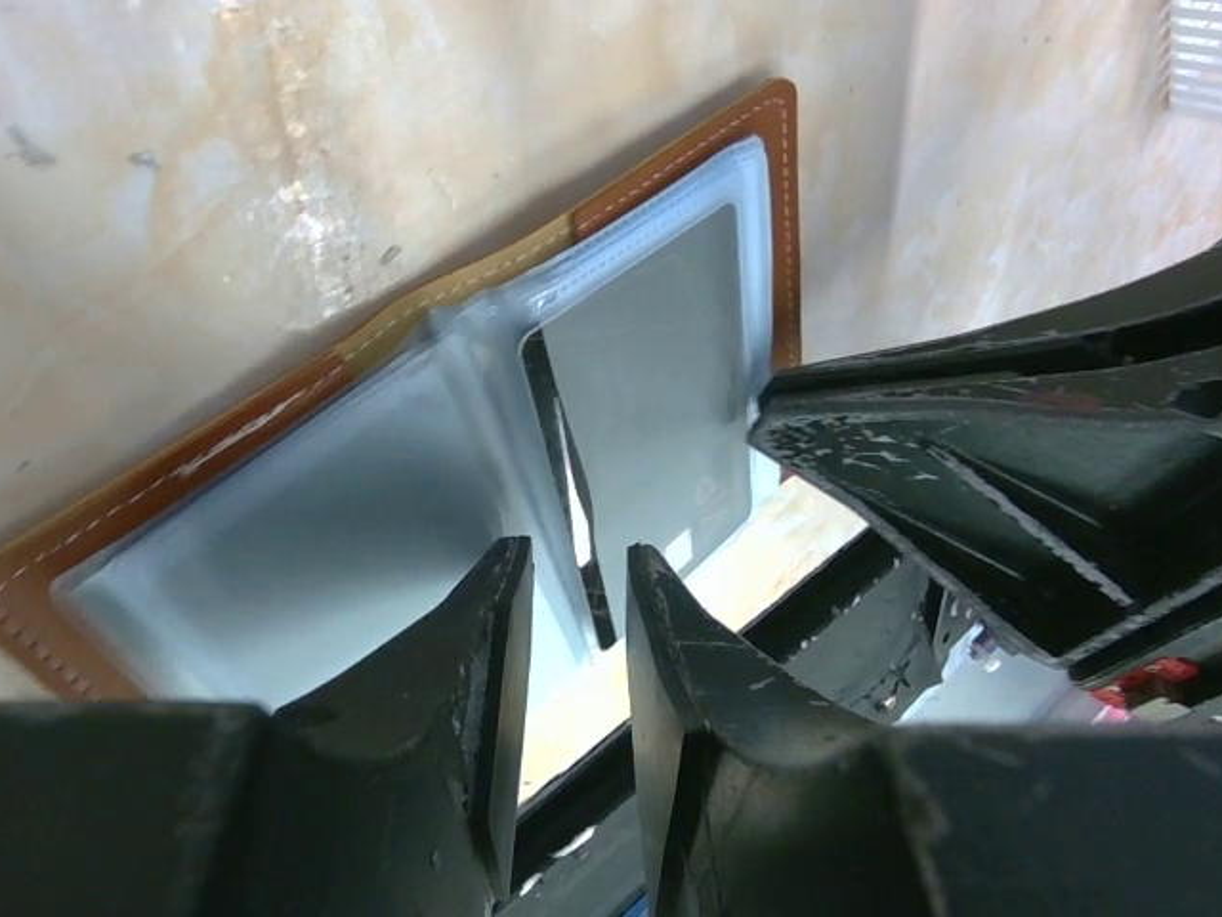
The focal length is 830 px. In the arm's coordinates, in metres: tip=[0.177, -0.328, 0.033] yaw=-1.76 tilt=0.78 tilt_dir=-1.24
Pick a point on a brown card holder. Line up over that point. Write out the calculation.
Brown card holder: pixel (4, 602)
Spot straight below the gripper: (538, 541)
Offset right in the image ~ -0.081 m
Offset up in the image ~ 0.022 m (measured in the arm's xy plane; from this camera angle, the point appears below the landing spot)
Image right, in the arm's axes = (cos(yaw), sin(yaw)) = (cos(-1.76), sin(-1.76)) = (-0.188, -0.982)
Image up, in the arm's axes = (-sin(yaw), cos(yaw)) = (0.982, -0.188)
Move = offset right * image right + offset up * image up = -0.081 * (-0.188, -0.982) + 0.022 * (0.982, -0.188) = (0.037, 0.075) m
New position = tip + move = (0.177, -0.328) + (0.037, 0.075) = (0.214, -0.253) m
Distance to move = sqrt(0.037**2 + 0.075**2) = 0.084 m
Lined up before the move (within 0.02 m)? 0.084 >= 0.02, so no
